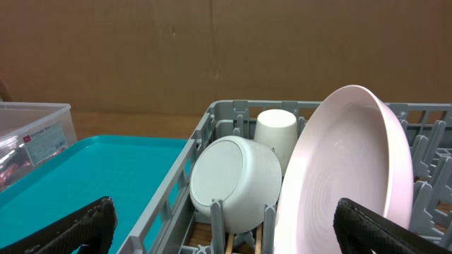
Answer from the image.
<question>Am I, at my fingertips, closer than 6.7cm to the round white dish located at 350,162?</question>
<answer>no</answer>
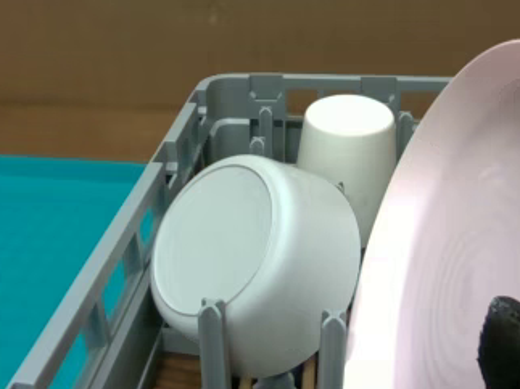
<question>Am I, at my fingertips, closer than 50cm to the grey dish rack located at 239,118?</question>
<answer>yes</answer>
